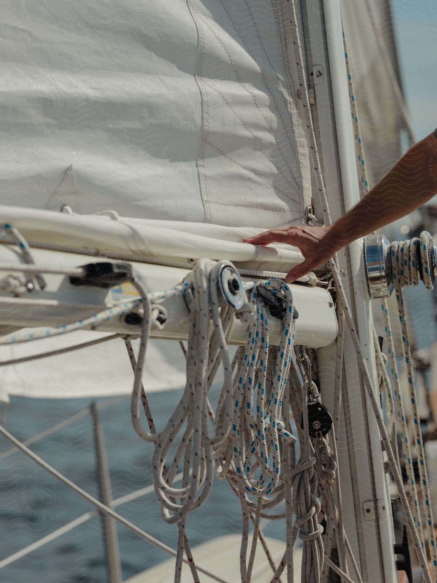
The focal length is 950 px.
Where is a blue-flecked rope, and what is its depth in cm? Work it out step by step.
Location: (261, 402)
Edges: (252, 493), (273, 280)
Span in pixels = √((273 - 252)² + (493 - 280)²) = 214 px
Actual span ≈ 43.6 cm
Distance = focal length · actual span / span in pixels = 950 · 43.6 / 214 = 193.6 cm
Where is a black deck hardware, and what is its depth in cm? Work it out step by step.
Location: (104, 274)
Edges: (70, 278), (131, 271)
Span in pixels = √((131 - 70)² + (278 - 271)²) = 61 px
Actual span ≈ 11.0 cm
Distance = focal length · actual span / span in pixels = 950 · 11.0 / 61 = 171.3 cm
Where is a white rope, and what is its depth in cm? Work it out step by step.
Location: (195, 399)
Edges: (173, 520), (215, 264)
Span in pixels = √((215 - 173)² + (520 - 264)²) = 259 px
Actual span ≈ 48.1 cm
Distance = focal length · actual span / span in pixels = 950 · 48.1 / 259 = 176.4 cm
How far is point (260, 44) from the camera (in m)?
2.34
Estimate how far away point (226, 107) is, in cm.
222.0
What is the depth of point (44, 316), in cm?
164.5
